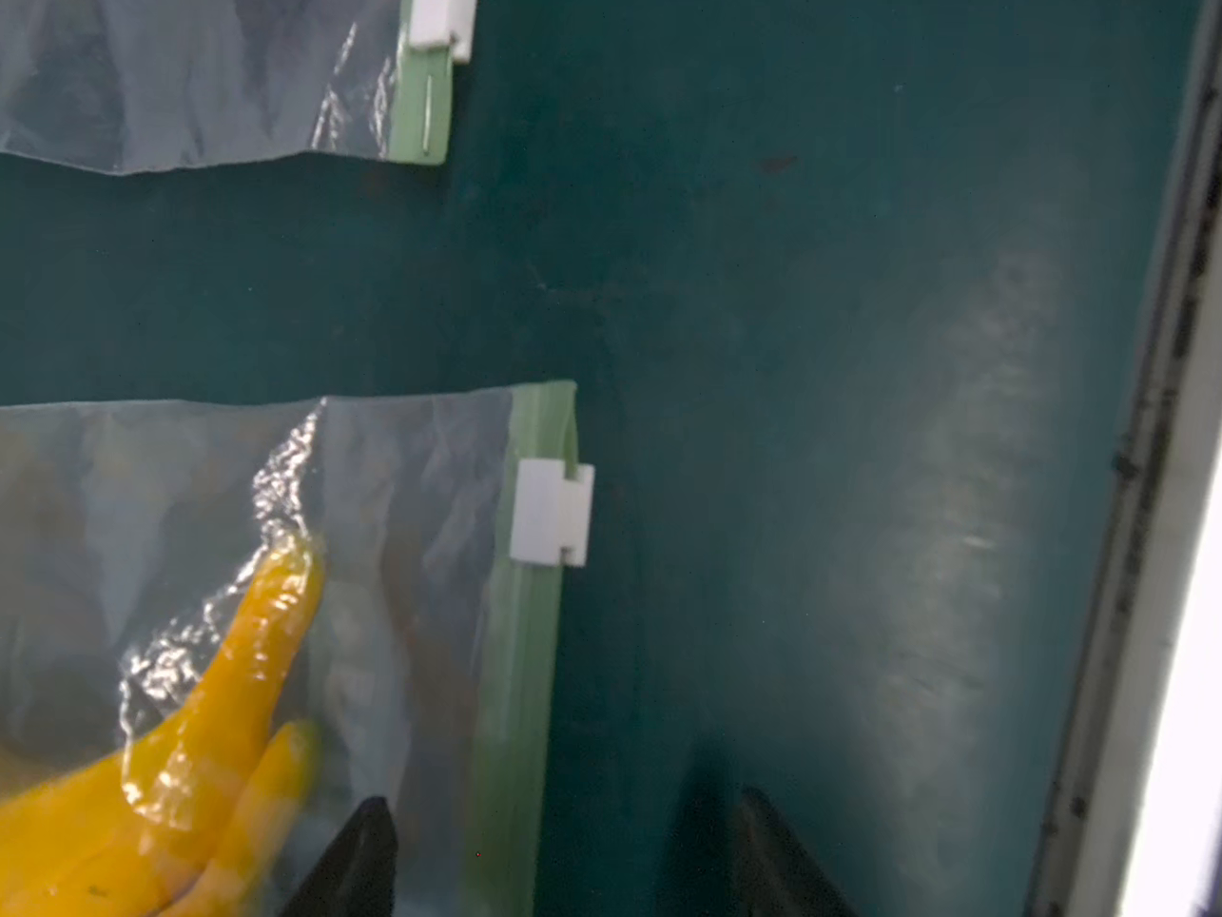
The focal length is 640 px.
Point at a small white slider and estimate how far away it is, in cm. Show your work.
Location: (552, 511)
Edge pixels: (513, 509), (590, 516)
Apparent size = √((590 - 513)² + (516 - 509)²) = 77 px
Actual size ≈ 1.4 cm
Depth = focal length · actual size / apparent size = 640 · 1.4 / 77 = 11.6 cm
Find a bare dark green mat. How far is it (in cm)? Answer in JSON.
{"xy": [796, 317], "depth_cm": 11.1}
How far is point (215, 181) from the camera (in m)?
0.15
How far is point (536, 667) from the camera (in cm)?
11.6
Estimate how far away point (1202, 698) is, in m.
0.09
